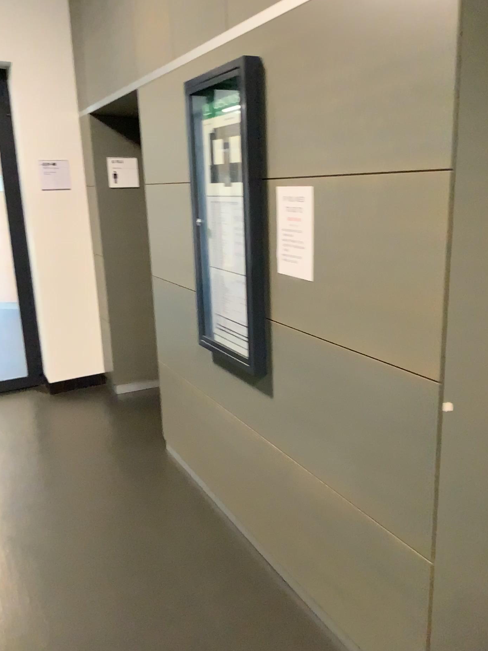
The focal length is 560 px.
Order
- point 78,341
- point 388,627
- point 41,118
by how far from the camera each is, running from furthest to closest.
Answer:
point 78,341 > point 41,118 > point 388,627

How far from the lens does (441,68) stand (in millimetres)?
1239

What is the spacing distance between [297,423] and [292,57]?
1.22 m

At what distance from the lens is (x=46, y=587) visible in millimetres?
2314

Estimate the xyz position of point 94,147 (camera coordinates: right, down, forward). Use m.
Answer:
(-1.08, -1.28, 4.04)

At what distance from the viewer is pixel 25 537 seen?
2648mm

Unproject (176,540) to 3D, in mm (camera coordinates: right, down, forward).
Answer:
(-309, 978, 2591)

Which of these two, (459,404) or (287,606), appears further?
(287,606)

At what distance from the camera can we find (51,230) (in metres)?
4.33

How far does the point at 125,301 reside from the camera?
171 inches

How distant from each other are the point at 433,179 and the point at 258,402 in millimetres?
1235

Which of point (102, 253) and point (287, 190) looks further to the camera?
point (102, 253)

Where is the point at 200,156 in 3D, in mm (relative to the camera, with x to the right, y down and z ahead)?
(-193, -744, 2465)

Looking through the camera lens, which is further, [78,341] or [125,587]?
[78,341]

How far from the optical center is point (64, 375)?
4.54 m

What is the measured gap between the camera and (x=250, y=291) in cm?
212

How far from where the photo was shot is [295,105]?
1762mm

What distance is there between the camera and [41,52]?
13.1 feet

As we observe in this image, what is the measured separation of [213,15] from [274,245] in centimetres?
92

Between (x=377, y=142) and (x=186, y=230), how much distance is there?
135 centimetres

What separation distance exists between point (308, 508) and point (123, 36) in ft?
8.63

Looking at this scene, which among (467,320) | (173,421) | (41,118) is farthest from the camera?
(41,118)

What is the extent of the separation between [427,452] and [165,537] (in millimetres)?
1562
